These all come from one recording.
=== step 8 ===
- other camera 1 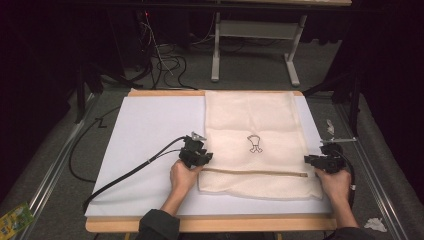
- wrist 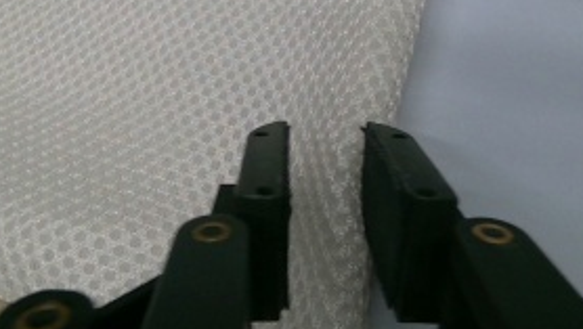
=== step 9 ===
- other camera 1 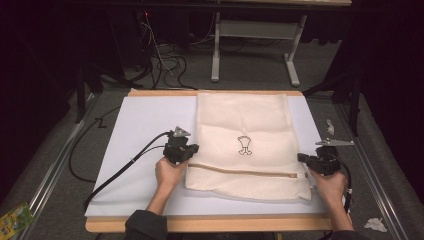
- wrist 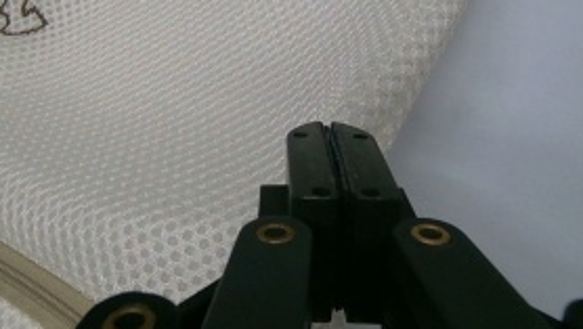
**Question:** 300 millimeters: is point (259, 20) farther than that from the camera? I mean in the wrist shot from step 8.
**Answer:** No.

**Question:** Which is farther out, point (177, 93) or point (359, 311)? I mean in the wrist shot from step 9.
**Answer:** Point (177, 93).

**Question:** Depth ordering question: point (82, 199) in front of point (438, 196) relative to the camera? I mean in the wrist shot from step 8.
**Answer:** No.

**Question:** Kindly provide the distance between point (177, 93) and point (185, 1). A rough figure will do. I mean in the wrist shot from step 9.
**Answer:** 46 millimeters.

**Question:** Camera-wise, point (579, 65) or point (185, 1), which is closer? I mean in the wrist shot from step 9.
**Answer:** Point (579, 65).

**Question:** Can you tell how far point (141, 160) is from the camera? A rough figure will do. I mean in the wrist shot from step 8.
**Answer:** 116 millimeters.

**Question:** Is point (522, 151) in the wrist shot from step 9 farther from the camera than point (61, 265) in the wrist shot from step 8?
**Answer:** Yes.

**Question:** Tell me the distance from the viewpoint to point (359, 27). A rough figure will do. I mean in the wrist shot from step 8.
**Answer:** 116 millimeters.

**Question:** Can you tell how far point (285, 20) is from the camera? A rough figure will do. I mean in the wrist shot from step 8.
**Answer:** 124 millimeters.

